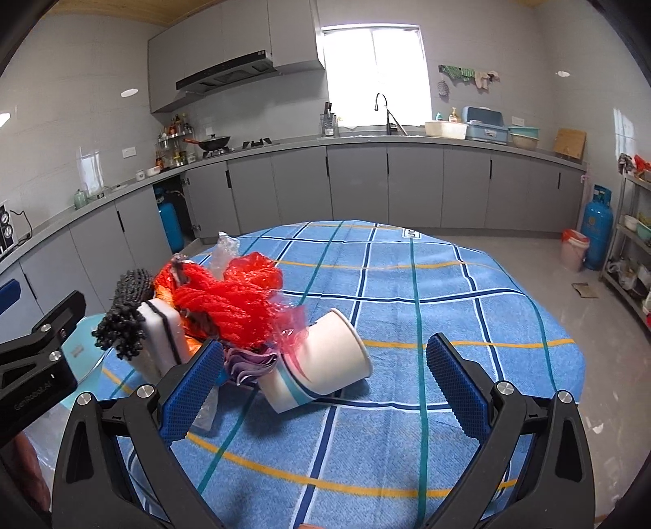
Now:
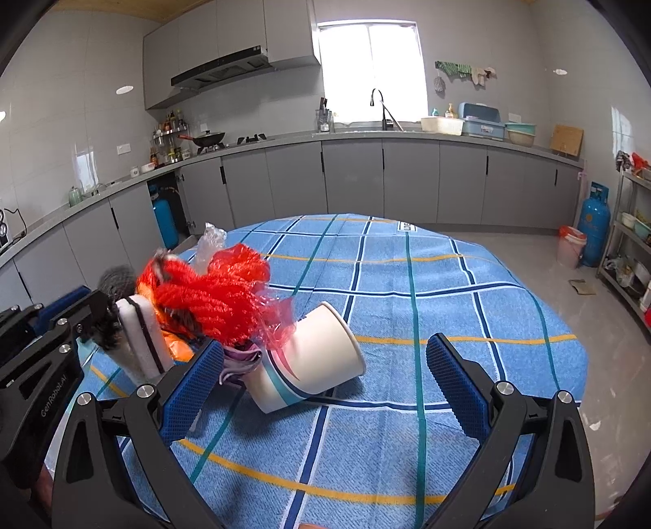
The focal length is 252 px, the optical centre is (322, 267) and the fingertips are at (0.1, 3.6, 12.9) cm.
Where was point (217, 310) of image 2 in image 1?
[235, 316]
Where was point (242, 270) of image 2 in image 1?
[257, 277]
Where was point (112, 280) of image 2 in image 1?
[132, 284]
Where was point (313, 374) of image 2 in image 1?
[323, 376]
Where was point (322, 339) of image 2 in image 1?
[332, 343]
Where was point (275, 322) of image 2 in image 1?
[289, 327]
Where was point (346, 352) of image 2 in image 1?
[354, 355]
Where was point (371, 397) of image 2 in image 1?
[377, 397]
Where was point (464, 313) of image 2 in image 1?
[466, 318]
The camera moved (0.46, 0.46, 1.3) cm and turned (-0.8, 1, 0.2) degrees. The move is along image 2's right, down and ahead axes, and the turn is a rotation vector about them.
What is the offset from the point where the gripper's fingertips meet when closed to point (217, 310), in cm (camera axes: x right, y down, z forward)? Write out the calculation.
Match in image 1: (235, 316)
Lens distortion: too large to triangulate
Depth ≈ 14.1 cm
Right of the camera ≈ -6.3 cm
Down from the camera ≈ 2.6 cm
From the fingertips = (right, down, depth) - fingertips = (-6.3, 2.6, 14.1) - (0.1, 3.6, 12.9) = (-6.4, -1.0, 1.2) cm
Is that point where the fingertips would close? no
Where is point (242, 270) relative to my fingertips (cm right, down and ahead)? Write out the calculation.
Match in image 1: (257, 277)
Lens distortion: small
Corrected for the turn = (257, 277) rotated by (0.8, -1, -0.2) degrees = (252, 274)
Parallax in x = 252 - 242 = 10 px
Pixels from centre = 252 - 322 = -70 px
Depth = (focal length · move right - pixels from centre · move ahead) / parallax = (252 · 0.46 - (-70) · 1.3) / 10 = (115.92 - (-91)) / 10 = 206.92 / 10 = 20.7 cm
Right of the camera ≈ -6.8 cm
Down from the camera ≈ 0.3 cm
From the fingertips = (right, down, depth) - fingertips = (-6.8, 0.3, 20.7) - (0.1, 3.6, 12.9) = (-6.9, -3.3, 7.8) cm
Is that point where the fingertips would close? no
